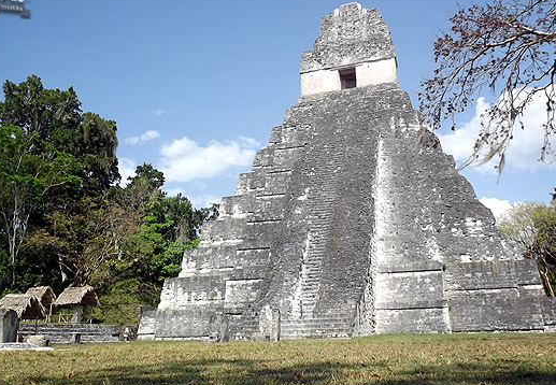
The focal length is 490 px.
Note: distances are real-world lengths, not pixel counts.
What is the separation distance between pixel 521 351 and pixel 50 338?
13.2m

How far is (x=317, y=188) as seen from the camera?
1618 centimetres

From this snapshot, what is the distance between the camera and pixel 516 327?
12.7 meters

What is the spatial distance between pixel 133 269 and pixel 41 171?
743cm

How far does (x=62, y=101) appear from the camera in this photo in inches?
1274

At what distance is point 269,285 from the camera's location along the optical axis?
13073mm

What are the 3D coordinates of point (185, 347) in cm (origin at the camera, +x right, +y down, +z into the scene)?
(-161, 270, 870)

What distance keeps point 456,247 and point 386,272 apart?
229 centimetres

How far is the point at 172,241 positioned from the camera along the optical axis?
3242cm

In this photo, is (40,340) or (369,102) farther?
(369,102)

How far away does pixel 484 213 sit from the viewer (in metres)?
14.8

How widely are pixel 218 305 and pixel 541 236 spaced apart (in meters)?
20.1

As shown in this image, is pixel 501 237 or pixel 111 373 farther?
pixel 501 237

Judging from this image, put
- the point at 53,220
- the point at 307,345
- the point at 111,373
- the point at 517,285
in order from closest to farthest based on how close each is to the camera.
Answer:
1. the point at 111,373
2. the point at 307,345
3. the point at 517,285
4. the point at 53,220

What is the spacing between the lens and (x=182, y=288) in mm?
15393

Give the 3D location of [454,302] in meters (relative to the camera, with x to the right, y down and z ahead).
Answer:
(4.83, 3.01, 13.61)

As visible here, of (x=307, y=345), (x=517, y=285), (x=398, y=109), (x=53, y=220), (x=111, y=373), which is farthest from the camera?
(x=53, y=220)

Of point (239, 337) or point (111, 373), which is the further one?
point (239, 337)

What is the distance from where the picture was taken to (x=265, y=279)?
1347 cm

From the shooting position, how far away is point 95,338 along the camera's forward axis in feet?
54.1

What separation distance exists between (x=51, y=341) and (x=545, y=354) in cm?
1321

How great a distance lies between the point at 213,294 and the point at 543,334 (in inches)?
347

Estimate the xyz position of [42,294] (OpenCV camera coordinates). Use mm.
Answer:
(-9189, 3959, 19480)
